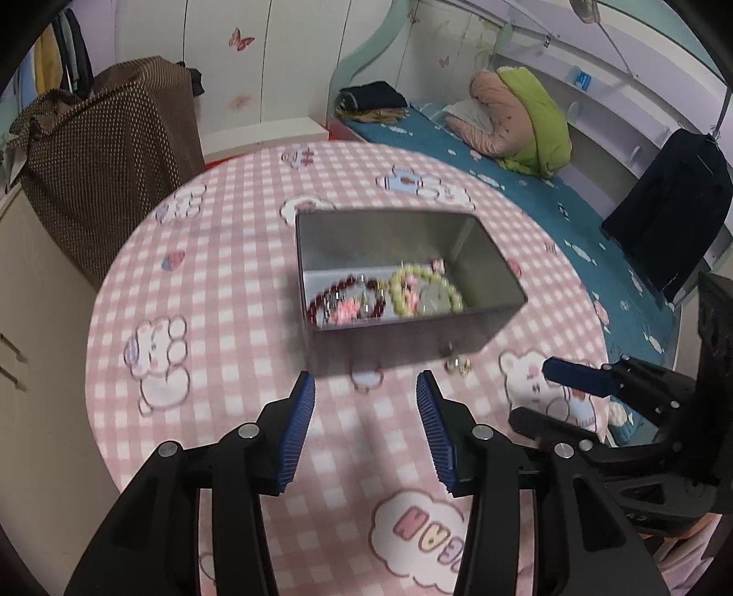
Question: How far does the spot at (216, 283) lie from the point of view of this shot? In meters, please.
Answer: Roughly 0.219 meters

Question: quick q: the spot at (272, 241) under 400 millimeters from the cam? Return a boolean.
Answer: True

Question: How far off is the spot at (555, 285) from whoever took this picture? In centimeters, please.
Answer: Roughly 29.0 centimeters

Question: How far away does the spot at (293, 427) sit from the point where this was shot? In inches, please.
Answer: Roughly 3.4 inches

